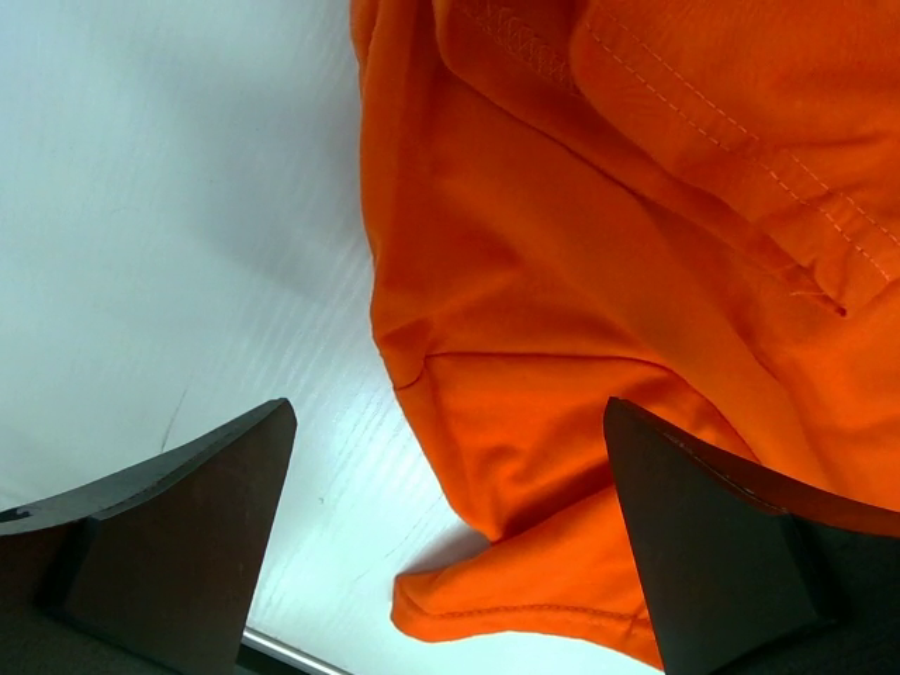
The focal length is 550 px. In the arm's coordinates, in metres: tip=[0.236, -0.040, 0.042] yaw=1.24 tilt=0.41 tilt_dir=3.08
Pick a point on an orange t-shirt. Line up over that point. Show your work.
Orange t-shirt: pixel (633, 200)
Going straight down, the gripper lands at: (457, 363)
Gap right in the image ≈ 0.046 m
Gap up in the image ≈ 0.050 m
Image right, in the arm's axes = (cos(yaw), sin(yaw)) = (cos(1.24), sin(1.24)) = (0.325, 0.946)
Image up, in the arm's axes = (-sin(yaw), cos(yaw)) = (-0.946, 0.325)
Move = gap right × image right + gap up × image up = 0.046 × (0.325, 0.946) + 0.050 × (-0.946, 0.325) = (-0.032, 0.060) m
Target = tip + move = (0.236, -0.040) + (-0.032, 0.060) = (0.204, 0.020) m
Distance to move = √((-0.032)² + 0.060²) = 0.068 m
Already lined up (within 0.02 m)? 0.068 ≥ 0.02, so no
